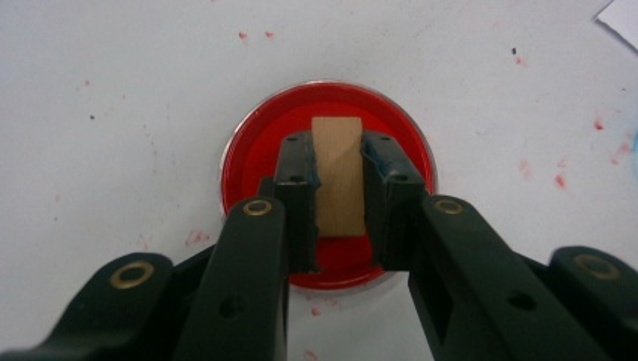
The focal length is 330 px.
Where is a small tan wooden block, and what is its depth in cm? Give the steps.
Location: (337, 131)
Opposite edges: (336, 117), (340, 234)
Span in the image = √((340 − 336)² + (234 − 117)²) = 117 px
Actual span ≈ 3.8 cm
Distance from the camera = focal length × actual span / span in the image = 330 × 3.8 / 117 = 10.7 cm
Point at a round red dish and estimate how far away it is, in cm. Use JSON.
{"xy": [280, 118], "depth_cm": 12.5}
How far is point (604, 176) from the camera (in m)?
0.130
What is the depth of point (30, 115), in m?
0.141
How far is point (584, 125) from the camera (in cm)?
13.4
